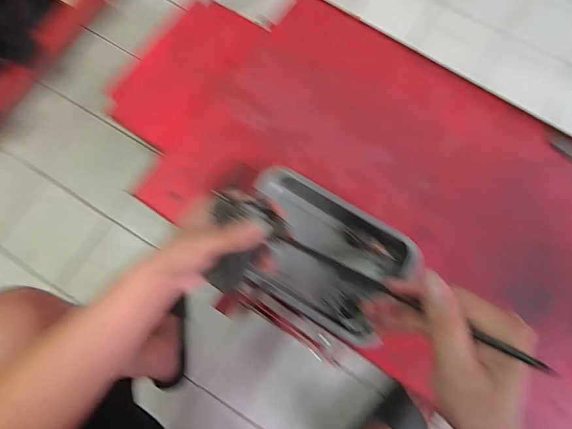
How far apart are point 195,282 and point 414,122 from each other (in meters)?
0.606

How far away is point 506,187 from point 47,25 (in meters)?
1.101

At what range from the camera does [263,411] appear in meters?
0.819

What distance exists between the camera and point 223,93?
789 millimetres

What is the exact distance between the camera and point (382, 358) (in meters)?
0.653

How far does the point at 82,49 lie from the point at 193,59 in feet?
1.322

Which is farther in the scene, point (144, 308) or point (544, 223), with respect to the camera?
point (544, 223)

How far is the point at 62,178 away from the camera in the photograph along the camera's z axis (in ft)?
2.938

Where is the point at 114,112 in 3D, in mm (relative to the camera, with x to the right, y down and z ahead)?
(-366, -218, 777)

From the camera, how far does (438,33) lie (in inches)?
40.79

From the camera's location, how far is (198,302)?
0.849 meters

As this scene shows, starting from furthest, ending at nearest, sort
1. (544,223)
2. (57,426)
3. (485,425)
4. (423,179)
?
(423,179) → (544,223) → (57,426) → (485,425)

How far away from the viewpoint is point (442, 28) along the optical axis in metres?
1.033

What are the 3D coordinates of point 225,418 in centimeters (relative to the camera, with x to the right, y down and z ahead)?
(-13.3, 44.1, 81.1)

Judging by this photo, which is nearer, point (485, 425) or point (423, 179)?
point (485, 425)

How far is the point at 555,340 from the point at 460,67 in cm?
66.6

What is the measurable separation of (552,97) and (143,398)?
3.929 ft

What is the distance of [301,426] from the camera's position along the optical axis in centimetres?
81.2

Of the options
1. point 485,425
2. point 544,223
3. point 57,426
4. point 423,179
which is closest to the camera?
point 485,425

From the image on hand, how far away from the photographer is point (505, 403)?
273 mm

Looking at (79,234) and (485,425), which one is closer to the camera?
(485,425)

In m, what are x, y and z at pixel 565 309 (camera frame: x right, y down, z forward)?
(0.521, 0.179, 0.769)

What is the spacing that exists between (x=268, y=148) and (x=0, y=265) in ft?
2.298
